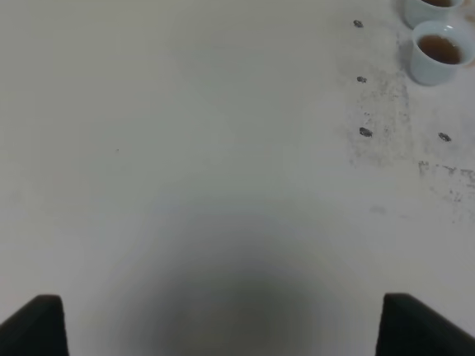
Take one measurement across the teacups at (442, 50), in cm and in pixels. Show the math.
Real span ≈ 6.0 cm
Edge pixels: (442, 22), (442, 82)
Span in pixels = 82 − 22 = 60 px
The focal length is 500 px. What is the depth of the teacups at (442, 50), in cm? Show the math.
Depth = focal length × real span ÷ span in pixels = 500 × 6.0 ÷ 60 = 50.0 cm
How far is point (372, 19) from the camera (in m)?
0.529
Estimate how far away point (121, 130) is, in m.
0.422
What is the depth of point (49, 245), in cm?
35.9
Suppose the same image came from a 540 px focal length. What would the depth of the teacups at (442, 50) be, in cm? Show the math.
Depth = focal length × real span ÷ span in pixels = 540 × 6.0 ÷ 60 = 54.0 cm
